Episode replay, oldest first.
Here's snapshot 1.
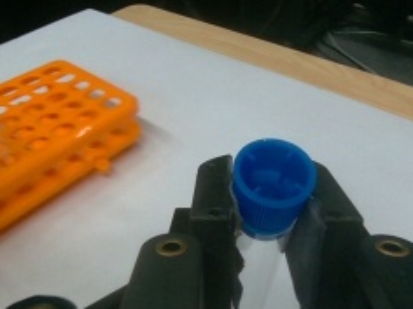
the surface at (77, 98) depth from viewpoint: 0.329 meters
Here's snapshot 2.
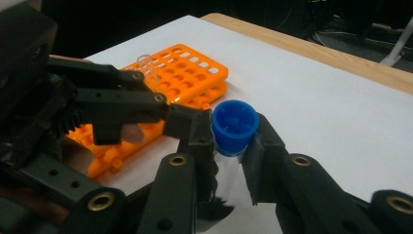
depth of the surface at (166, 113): 0.120 meters
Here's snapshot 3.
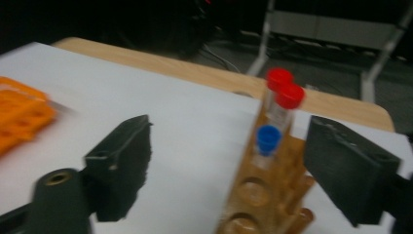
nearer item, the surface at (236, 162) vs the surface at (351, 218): the surface at (351, 218)
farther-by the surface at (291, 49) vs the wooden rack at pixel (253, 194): 1.716 meters
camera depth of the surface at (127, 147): 0.070 meters
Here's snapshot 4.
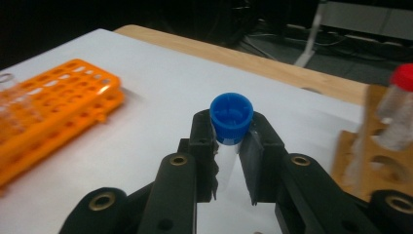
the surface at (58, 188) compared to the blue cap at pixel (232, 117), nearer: the blue cap at pixel (232, 117)
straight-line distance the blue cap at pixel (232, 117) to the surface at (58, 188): 0.255 meters
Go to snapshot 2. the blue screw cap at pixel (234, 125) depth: 0.096 meters
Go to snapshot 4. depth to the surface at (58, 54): 0.479 meters
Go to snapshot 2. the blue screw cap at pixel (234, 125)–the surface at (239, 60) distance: 0.327 meters
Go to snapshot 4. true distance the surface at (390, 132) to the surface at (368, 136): 0.014 meters
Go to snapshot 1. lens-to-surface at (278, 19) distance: 1.553 meters
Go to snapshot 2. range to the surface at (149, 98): 0.117 meters
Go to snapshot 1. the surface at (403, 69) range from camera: 1.611 meters
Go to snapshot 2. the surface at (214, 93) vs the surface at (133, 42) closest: the surface at (214, 93)
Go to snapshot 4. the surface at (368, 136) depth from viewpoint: 0.166 meters
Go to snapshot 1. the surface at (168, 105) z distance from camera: 0.399 meters
